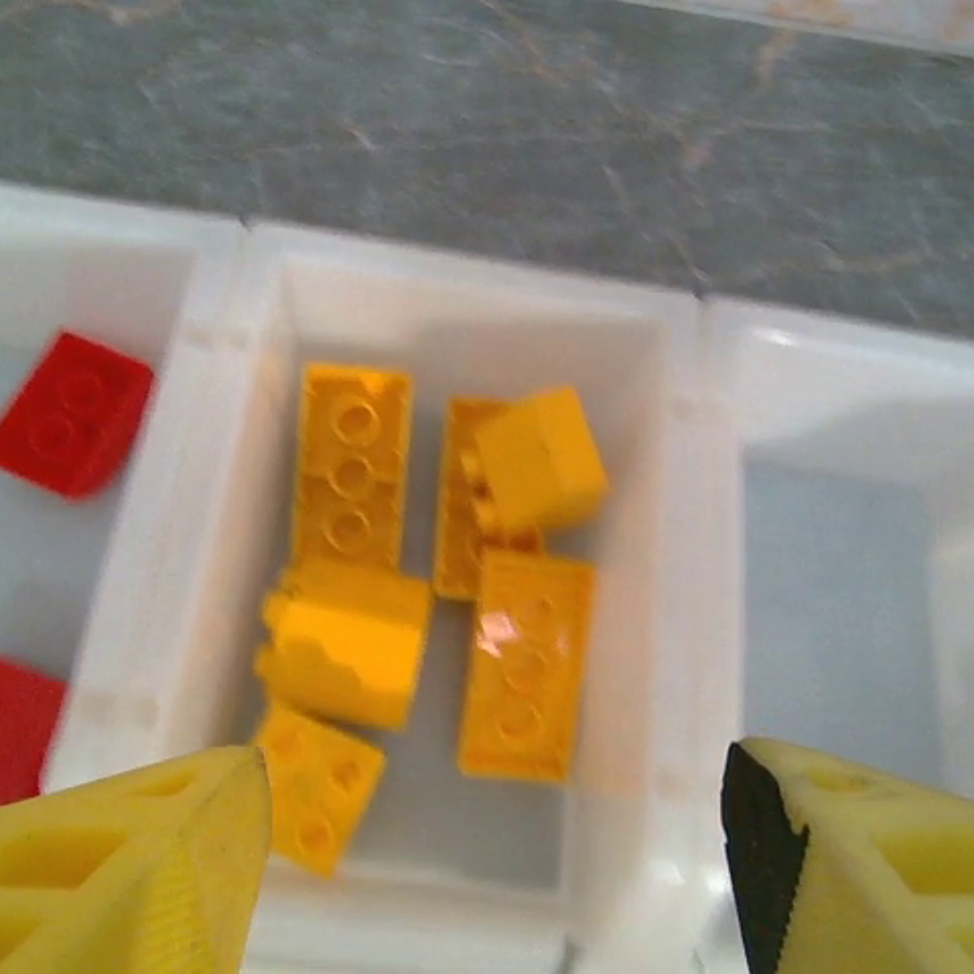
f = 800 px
### How far am I from the red lego at <67, 431>, measured at the fingertips? No need to be exact.
~197 mm.

### Is the tool tip left of the yellow brick at <343, 654>? Write 1 for yes and 0 for no.
0

### I need to center on the yellow-orange lego at <536, 597>. Shift left or right?
Right.

### Along the gripper's forward direction, how far do the fingertips have left to the yellow-orange lego at <536, 597>? No need to be exact.
~121 mm.

### How far forward, along the gripper's axis, is the yellow brick at <343, 654> from the tips of the jaws? No need to be exact.
~97 mm.

